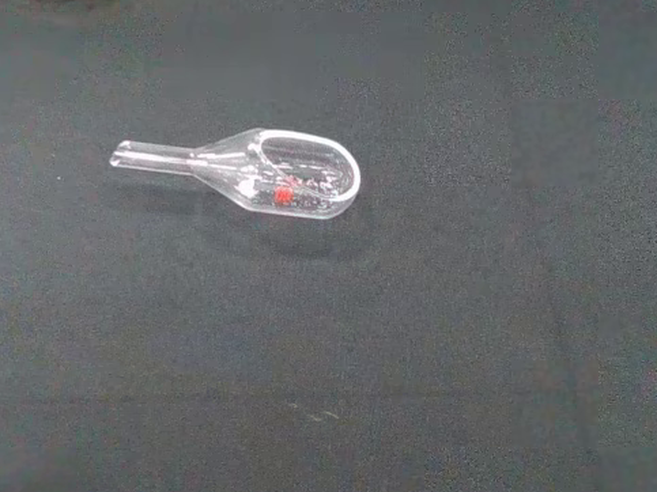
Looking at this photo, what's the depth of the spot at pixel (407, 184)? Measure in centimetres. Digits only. 38.4
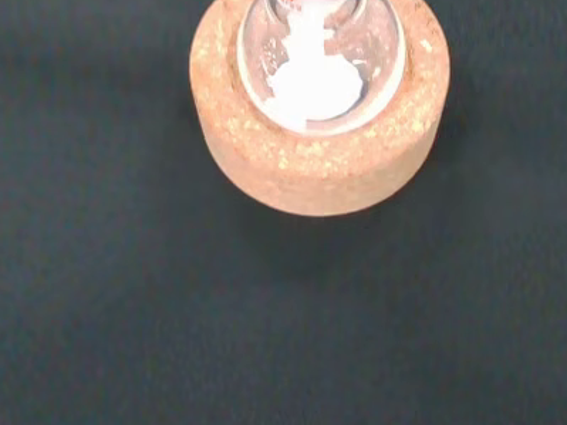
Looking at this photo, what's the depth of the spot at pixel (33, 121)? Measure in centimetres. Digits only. 28.7
